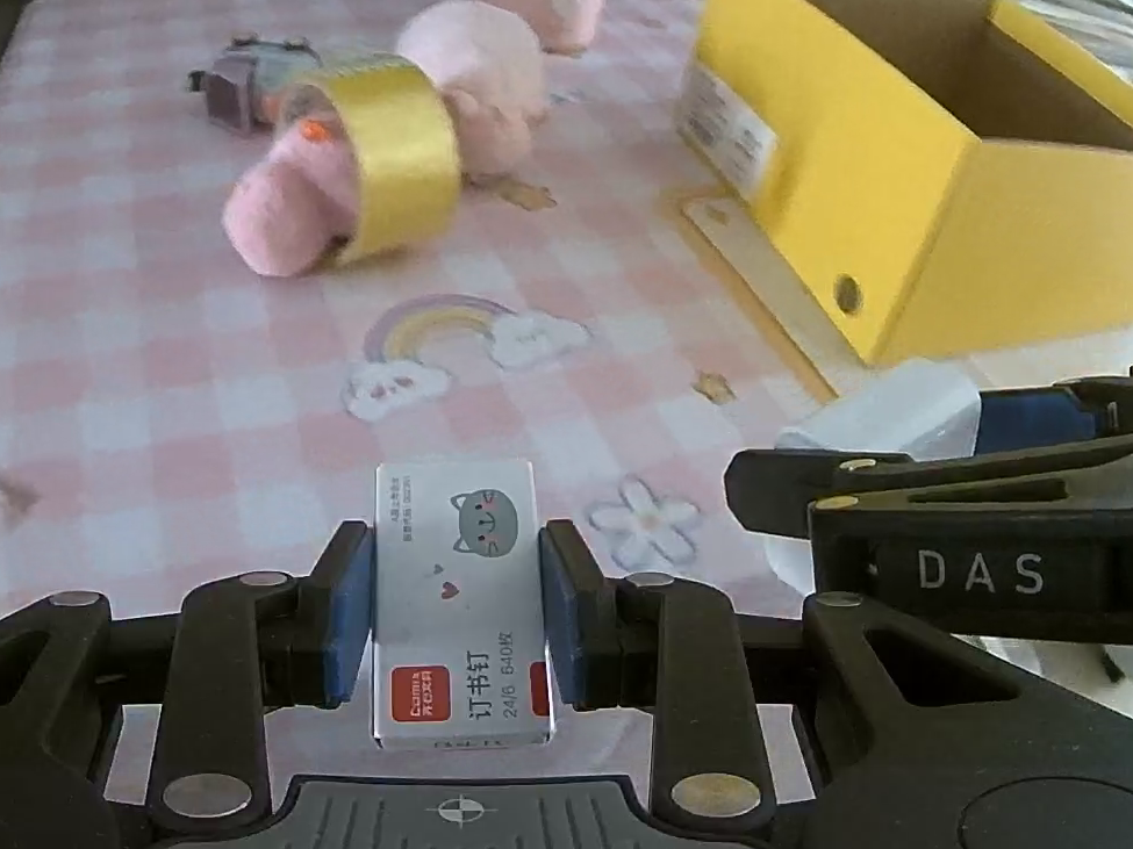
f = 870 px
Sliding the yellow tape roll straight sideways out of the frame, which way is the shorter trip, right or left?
Left.
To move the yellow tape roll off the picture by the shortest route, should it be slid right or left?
Left.
